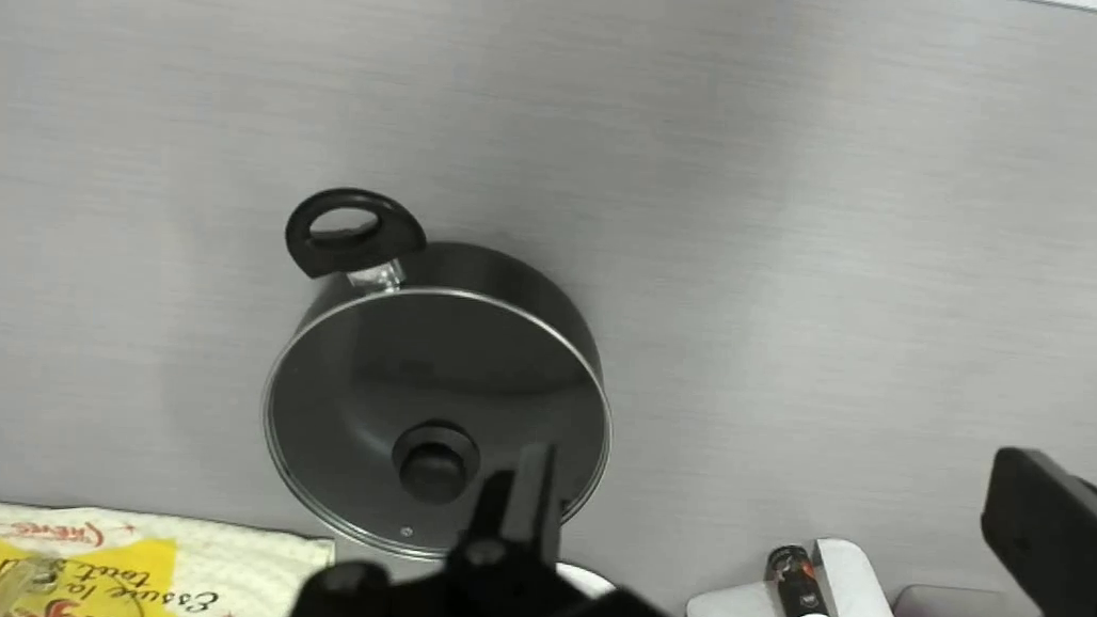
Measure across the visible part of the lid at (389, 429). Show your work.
Physical span ≈ 24.4 cm
Edges: (276, 463), (591, 370)
Span in the image = √((591 − 276)² + (463 − 370)²) = 328 px
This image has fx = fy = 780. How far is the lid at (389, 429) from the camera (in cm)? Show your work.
Depth = focal length × physical span / span in the image = 780 × 24.4 / 328 = 58.0 cm
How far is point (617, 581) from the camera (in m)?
0.823
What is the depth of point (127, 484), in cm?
71.7
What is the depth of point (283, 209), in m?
0.578
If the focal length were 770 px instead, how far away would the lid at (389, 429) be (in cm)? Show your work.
Depth = focal length × physical span / span in the image = 770 × 24.4 / 328 = 57.3 cm
